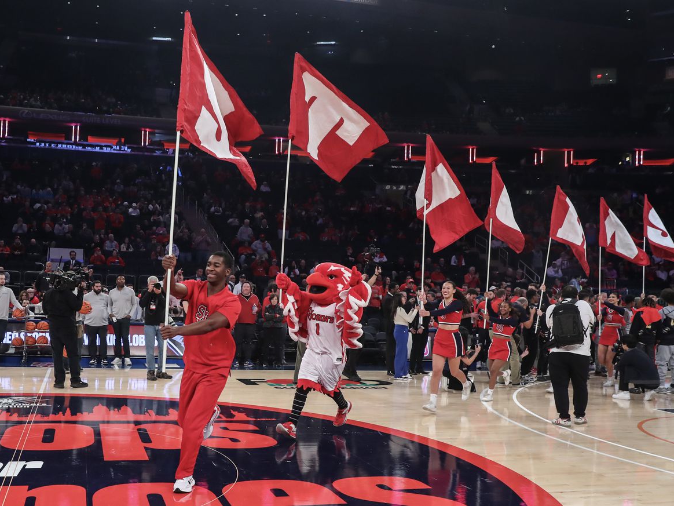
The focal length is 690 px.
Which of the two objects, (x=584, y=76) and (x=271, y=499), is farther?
(x=584, y=76)

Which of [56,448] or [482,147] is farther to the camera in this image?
[482,147]

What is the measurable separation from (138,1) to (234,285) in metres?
17.9

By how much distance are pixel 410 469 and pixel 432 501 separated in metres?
1.05

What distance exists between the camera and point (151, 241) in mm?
23454

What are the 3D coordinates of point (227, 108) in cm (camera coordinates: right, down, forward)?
(-121, -159, 759)

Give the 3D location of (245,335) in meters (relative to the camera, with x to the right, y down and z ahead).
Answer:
(-2.00, 1.82, 15.07)

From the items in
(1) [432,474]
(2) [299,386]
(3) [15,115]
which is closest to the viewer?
(1) [432,474]

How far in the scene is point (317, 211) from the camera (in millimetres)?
28395

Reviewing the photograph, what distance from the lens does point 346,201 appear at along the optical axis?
30014 mm

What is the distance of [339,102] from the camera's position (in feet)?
29.4

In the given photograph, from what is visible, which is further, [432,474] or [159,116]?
[159,116]

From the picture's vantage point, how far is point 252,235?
2497cm

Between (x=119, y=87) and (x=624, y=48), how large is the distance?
24.1m

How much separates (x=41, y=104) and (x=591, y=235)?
75.1 feet

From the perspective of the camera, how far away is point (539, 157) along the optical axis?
31734 mm

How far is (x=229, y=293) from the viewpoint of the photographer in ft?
19.1

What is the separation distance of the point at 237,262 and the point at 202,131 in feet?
56.4

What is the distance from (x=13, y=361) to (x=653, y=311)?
12655mm

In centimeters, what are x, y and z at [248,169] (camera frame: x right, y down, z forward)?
(-91, -85, 702)

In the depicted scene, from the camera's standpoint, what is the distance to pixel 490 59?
116 feet

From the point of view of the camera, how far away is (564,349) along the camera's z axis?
30.3ft

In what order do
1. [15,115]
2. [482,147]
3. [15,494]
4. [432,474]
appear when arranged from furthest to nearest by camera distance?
[482,147], [15,115], [432,474], [15,494]
